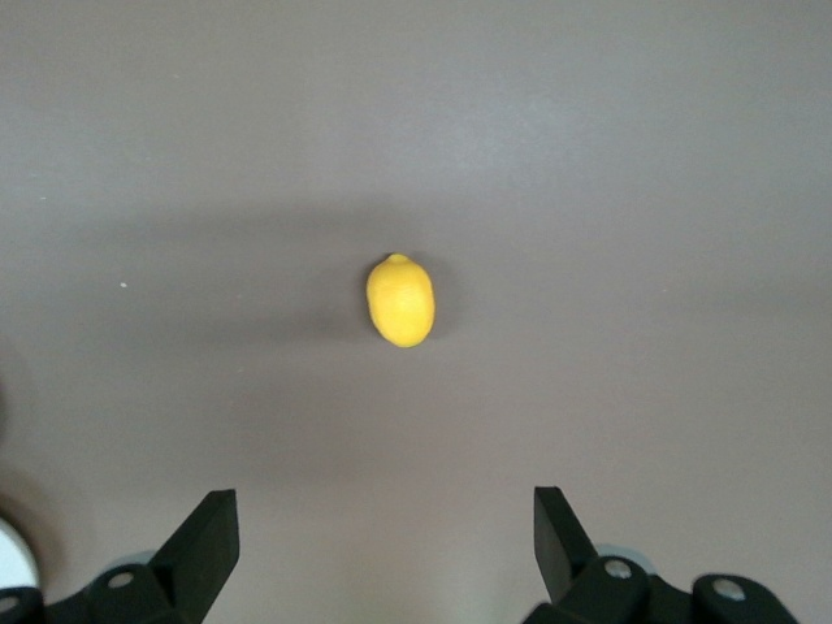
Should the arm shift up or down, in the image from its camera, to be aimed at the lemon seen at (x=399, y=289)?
Up.

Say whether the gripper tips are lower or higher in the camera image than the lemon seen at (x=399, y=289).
Lower.

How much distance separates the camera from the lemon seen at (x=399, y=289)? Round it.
18 in.

